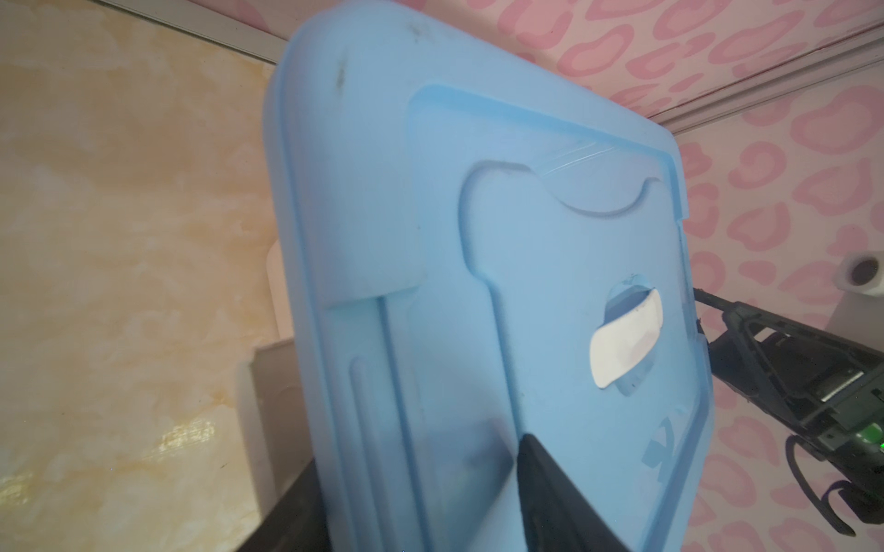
range to the blue lid ... 0.10 metres
gripper line-up move for the blue lid ... 0.02 metres right, 0.06 metres up
